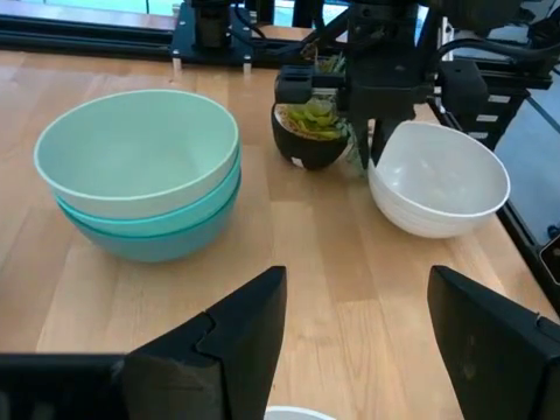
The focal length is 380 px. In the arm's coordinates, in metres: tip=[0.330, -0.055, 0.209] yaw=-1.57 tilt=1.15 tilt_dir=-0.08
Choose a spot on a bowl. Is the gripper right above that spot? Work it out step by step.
Bowl: at (137, 152)
Spot straight below the gripper: below the picture
Error right in the picture ≈ -0.164 m
Error up in the picture ≈ 0.231 m
Picture right, in the arm's axes = (cos(yaw), sin(yaw)) = (cos(-1.57), sin(-1.57)) = (0.001, -1.000)
Picture up, in the arm's axes = (-sin(yaw), cos(yaw)) = (1.000, 0.001)
Move = error right × picture right + error up × picture up = -0.164 × (0.001, -1.000) + 0.231 × (1.000, 0.001) = (0.231, 0.164) m
Target = tip + move = (0.330, -0.055) + (0.231, 0.164) = (0.561, 0.109) m
Length of the move = √(0.231² + 0.164²) = 0.283 m
Lined up (within 0.02 m)? 0.283 ≥ 0.02, so no
